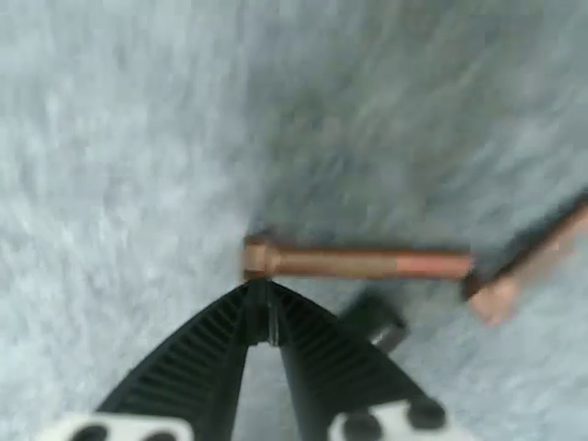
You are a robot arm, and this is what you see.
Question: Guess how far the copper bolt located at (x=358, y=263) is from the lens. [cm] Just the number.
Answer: 13.2

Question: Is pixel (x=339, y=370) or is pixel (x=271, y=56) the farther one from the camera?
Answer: pixel (x=271, y=56)

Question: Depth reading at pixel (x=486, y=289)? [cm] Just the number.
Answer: 13.3

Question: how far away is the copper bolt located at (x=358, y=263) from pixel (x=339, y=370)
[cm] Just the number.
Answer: 5.0

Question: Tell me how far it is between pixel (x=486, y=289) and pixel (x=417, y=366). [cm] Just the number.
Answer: 4.7

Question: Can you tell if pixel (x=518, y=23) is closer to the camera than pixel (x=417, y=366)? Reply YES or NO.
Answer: YES

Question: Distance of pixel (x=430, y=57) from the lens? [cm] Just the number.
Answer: 11.3

